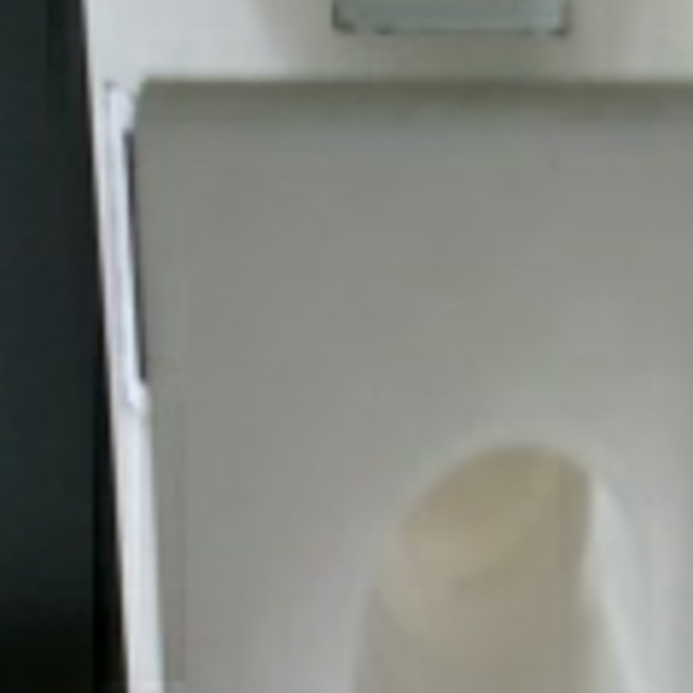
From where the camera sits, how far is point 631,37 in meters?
0.111

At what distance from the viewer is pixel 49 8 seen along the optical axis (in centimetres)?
12.3

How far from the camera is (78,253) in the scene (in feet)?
0.431

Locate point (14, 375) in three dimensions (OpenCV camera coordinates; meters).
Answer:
(-0.048, 0.002, 0.135)

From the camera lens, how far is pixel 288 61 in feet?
0.360

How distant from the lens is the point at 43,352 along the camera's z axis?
0.442 feet

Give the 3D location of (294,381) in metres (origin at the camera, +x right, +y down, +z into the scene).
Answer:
(-0.004, 0.001, 0.065)

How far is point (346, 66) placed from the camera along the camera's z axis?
10.8cm

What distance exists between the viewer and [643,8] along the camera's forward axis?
0.111 metres

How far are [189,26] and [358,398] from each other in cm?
5.4

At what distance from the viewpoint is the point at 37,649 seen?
0.480ft

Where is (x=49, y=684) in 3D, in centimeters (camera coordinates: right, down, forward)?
(-4.7, 3.0, 14.8)

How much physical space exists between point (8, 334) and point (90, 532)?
0.069ft

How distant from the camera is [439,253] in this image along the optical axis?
0.063 meters
